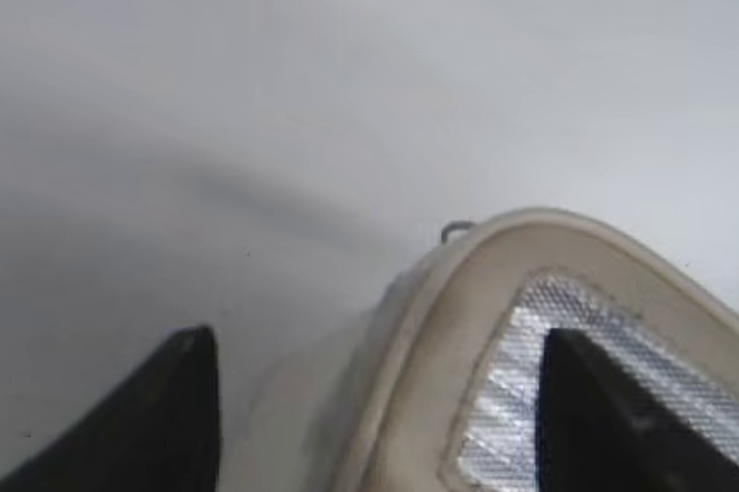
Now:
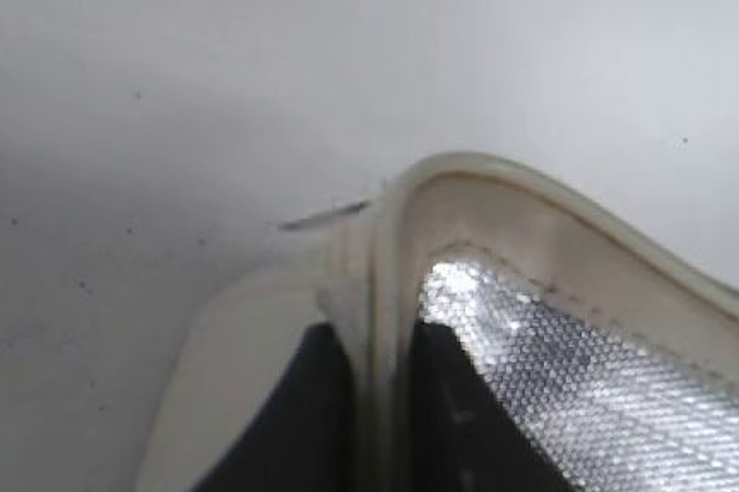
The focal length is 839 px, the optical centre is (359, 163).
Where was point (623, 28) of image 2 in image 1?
[614, 159]
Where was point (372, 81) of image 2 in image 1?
[405, 190]
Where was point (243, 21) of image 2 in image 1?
[301, 135]
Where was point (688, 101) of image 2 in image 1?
[670, 224]
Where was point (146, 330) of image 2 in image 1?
hidden
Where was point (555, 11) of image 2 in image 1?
[557, 141]
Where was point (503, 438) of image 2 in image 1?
on the gripper
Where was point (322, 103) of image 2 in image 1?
[363, 206]
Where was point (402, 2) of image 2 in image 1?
[432, 127]
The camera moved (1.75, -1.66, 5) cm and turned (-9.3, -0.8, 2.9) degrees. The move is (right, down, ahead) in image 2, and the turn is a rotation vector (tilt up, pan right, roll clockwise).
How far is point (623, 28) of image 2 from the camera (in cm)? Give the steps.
Same point in image 1: (614, 159)
Lens distortion: small
Corrected for the turn = (614, 159) rotated by (9.3, 0.8, -2.9) degrees = (627, 8)
Parallax in y = 8 - 28 = -20 px
Pixels from centre = 8 - 163 = -155 px
Depth = (focal length * move down - pixels from centre * move ahead) / parallax = (839 * (-1.66) - (-155) * 5) / (-20) = (-1392.74 - (-775)) / (-20) = -617.74 / (-20) = 30.9 cm
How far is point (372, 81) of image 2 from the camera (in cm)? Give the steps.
Same point in image 1: (405, 190)
Lens distortion: small
Corrected for the turn = (405, 190) rotated by (9.3, 0.8, -2.9) degrees = (415, 51)
Parallax in x = 415 - 372 = 43 px
Pixels from centre = 415 - 359 = 56 px
Depth = (focal length * move right - pixels from centre * move ahead) / parallax = (839 * 1.75 - 56 * 5) / 43 = (1468.25 - 280) / 43 = 1188.25 / 43 = 27.6 cm
